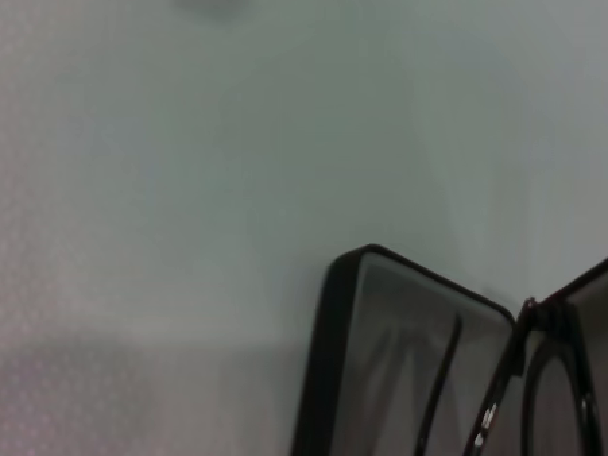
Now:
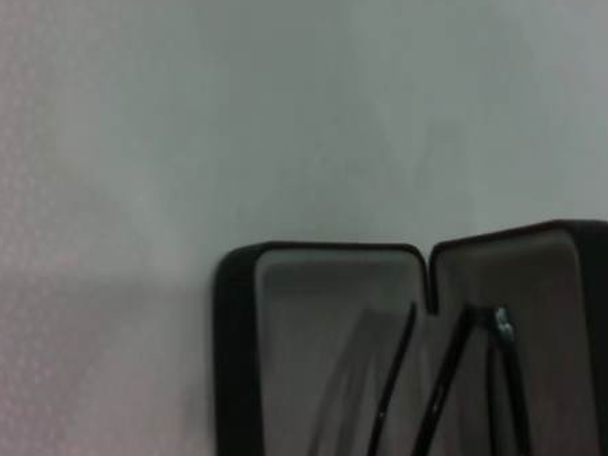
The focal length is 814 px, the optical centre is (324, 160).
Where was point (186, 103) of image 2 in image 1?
[191, 200]
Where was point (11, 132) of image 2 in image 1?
[32, 265]
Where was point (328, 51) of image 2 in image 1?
[324, 119]
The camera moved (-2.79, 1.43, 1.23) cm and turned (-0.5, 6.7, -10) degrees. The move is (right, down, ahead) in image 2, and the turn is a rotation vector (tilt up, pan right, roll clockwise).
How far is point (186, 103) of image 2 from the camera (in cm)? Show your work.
In image 1: (191, 200)
Lens distortion: small
Corrected for the turn = (191, 200) rotated by (0.5, -6.7, 10) degrees = (87, 161)
Shift in x = 87 - 186 = -99 px
Pixels from centre = 87 - 324 = -237 px
Depth = (focal length * move right - pixels from centre * move ahead) / shift = (814 * (-2.79) - (-237) * 1.23) / (-99) = (-2271.06 - (-291.51)) / (-99) = -1979.55 / (-99) = 20.0 cm
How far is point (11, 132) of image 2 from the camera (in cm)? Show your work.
In image 1: (32, 265)
Lens distortion: small
Corrected for the turn = (32, 265) rotated by (0.5, -6.7, 10) degrees = (-94, 200)
Shift in x = -94 - 11 = -105 px
Pixels from centre = -94 - 324 = -418 px
Depth = (focal length * move right - pixels from centre * move ahead) / shift = (814 * (-2.79) - (-418) * 1.23) / (-105) = (-2271.06 - (-514.14)) / (-105) = -1756.92 / (-105) = 16.7 cm
